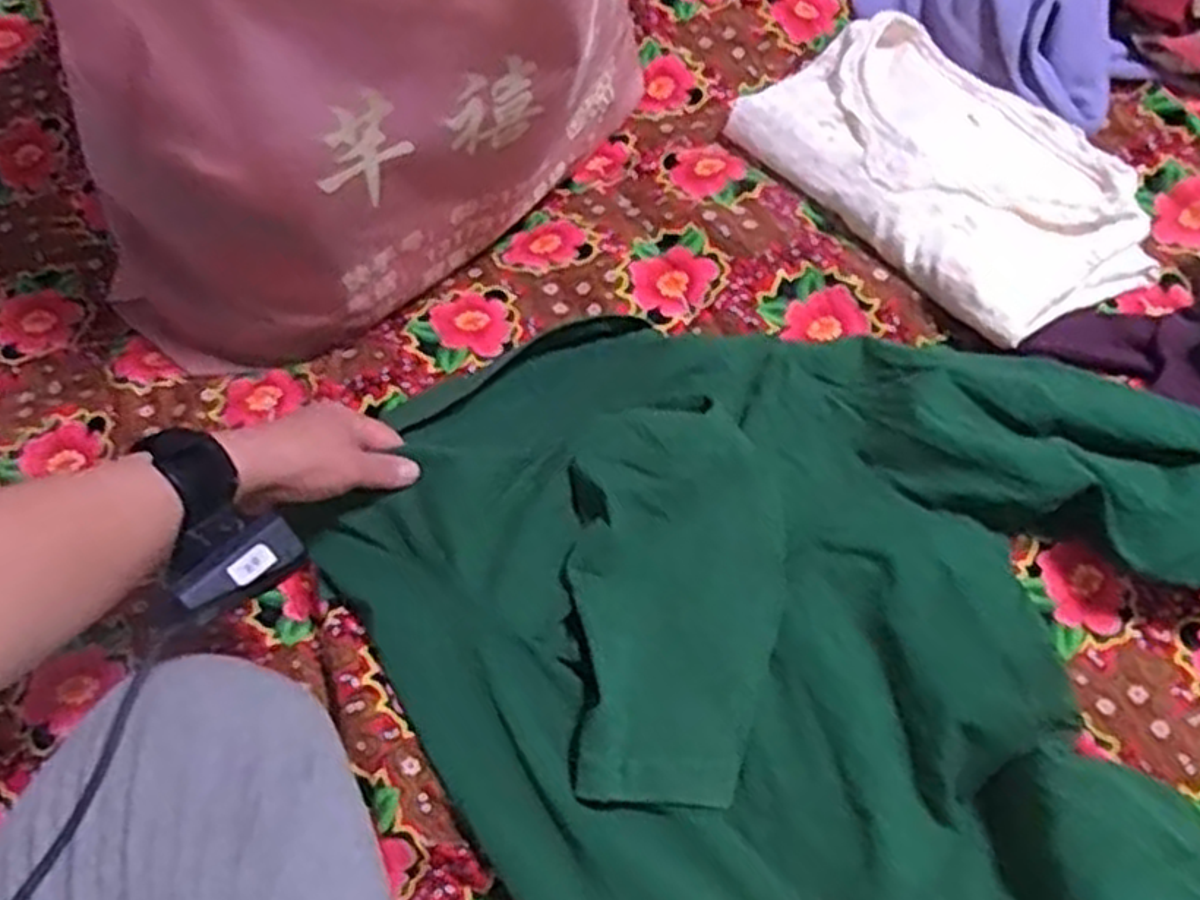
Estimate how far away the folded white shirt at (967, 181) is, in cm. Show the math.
Opposite edges: (807, 65), (1119, 297)
True size: about 28.3 cm
Size in the image = sqrt((1119 - 807)^2 + (297 - 65)^2) = 389 px
Focal length: about 1020 px
Distance from the camera = focal length * true size / size in the image = 1020 * 28.3 / 389 = 74.2 cm
